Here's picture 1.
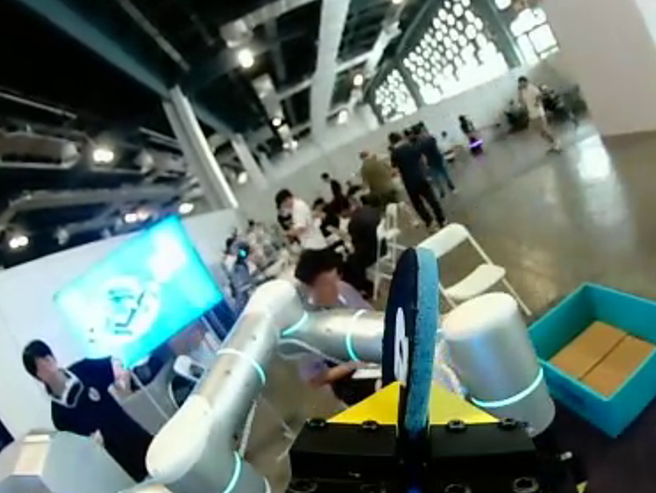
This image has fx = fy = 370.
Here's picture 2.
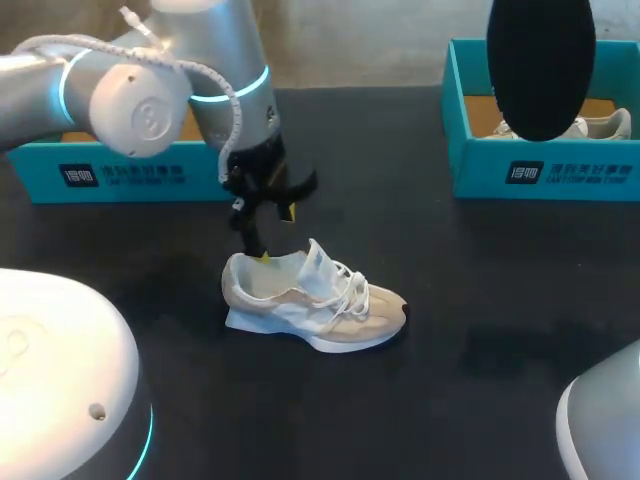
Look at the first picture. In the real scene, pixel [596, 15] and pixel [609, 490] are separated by six hundred nine centimetres, point to point.
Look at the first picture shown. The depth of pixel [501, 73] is six hundred seventy-one centimetres.
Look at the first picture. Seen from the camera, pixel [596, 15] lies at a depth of three hundred sixty-five centimetres.
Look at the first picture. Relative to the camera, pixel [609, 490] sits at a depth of forty-four centimetres.
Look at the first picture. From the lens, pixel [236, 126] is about seven hundred eighty-seven centimetres away.
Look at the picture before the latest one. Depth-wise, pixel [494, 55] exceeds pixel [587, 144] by one hundred fifty-seven centimetres.
